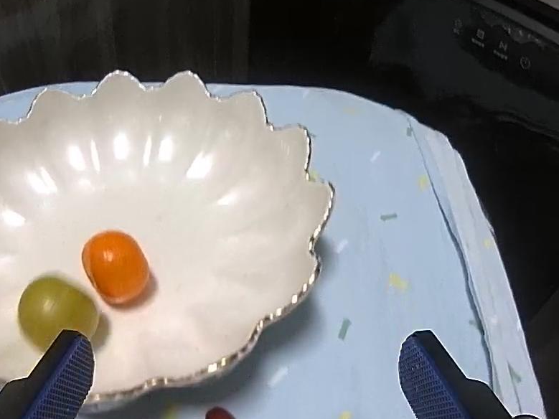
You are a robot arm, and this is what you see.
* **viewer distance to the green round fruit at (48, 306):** 219 mm
